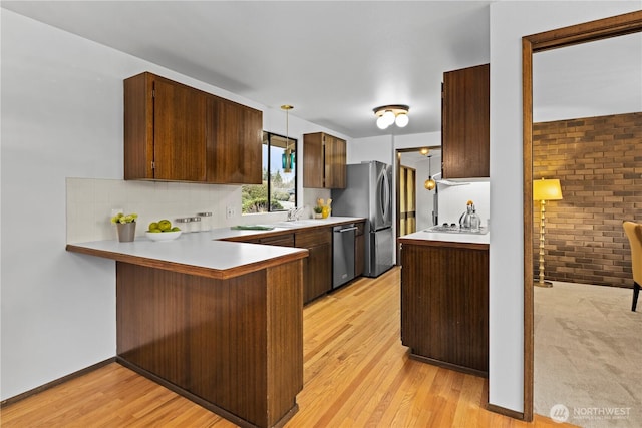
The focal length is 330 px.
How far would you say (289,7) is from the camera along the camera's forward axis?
194 cm

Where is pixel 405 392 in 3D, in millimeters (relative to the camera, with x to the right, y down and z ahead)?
(528, 1112, 2047)

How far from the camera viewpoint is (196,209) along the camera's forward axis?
3.14m

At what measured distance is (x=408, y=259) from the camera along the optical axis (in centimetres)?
251

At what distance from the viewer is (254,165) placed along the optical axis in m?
3.33

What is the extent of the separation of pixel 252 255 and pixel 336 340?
145cm

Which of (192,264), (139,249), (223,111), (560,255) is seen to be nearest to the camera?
(192,264)

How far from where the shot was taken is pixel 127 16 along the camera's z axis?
204cm

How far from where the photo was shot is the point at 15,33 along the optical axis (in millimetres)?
1997

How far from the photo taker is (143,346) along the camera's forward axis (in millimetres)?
2318

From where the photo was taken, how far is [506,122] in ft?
5.89

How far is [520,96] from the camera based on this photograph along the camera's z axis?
1757 millimetres

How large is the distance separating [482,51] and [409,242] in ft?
5.17

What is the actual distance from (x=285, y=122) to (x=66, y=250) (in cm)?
287

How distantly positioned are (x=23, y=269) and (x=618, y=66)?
4.18 metres

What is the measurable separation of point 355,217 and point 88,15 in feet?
12.7

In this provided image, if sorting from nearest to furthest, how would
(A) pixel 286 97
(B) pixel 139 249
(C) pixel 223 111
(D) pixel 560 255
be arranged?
(B) pixel 139 249, (D) pixel 560 255, (C) pixel 223 111, (A) pixel 286 97

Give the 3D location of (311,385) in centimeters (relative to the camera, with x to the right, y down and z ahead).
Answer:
(-6, 111, 213)

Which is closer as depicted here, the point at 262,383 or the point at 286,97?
the point at 262,383

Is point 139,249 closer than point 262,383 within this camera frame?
No

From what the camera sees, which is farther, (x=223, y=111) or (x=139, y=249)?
(x=223, y=111)

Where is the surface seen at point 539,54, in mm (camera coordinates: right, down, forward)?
(1194, -873, 1798)

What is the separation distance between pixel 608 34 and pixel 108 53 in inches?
123
